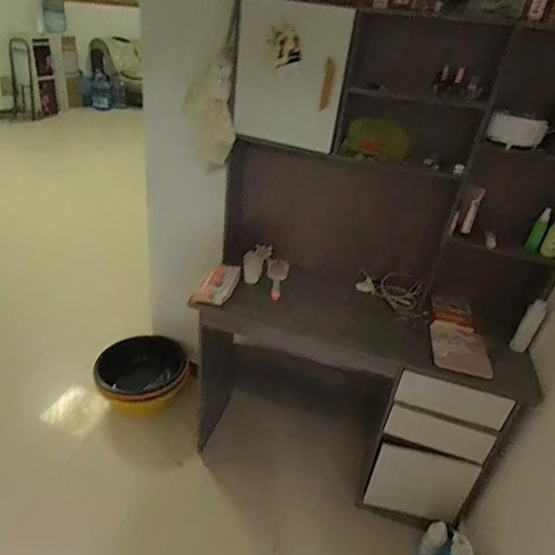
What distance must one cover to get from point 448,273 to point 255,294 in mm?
664

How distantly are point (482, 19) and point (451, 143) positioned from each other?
31.9 cm

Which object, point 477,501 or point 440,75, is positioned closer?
point 440,75

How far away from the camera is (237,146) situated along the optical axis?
51.36 inches

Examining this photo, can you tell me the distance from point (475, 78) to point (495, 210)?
0.372m

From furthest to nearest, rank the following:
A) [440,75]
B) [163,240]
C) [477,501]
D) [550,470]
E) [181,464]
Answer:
[163,240]
[181,464]
[477,501]
[440,75]
[550,470]

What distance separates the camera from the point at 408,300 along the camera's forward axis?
4.464 ft

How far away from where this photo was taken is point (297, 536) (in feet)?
4.390

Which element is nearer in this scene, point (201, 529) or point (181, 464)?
point (201, 529)

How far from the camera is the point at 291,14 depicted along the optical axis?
1.050m

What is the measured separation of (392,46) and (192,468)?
4.727 ft

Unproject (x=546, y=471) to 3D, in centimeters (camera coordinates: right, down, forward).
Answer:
(63.4, 45.6, 101.0)

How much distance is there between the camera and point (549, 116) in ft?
3.459

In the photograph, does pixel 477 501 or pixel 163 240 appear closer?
pixel 477 501

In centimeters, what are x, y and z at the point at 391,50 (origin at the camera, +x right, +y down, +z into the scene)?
(29.6, -58.8, 111.0)

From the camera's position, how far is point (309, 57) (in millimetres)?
1101

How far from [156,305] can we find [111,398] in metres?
0.421

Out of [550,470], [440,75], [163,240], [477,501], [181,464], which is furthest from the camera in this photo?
[163,240]

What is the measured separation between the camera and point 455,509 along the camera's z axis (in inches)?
52.35

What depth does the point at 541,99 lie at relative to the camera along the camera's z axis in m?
1.047

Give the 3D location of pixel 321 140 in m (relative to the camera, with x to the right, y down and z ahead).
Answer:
(0.118, -0.370, 1.153)

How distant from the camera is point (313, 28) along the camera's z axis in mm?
1057

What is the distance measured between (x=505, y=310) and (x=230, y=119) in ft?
3.471
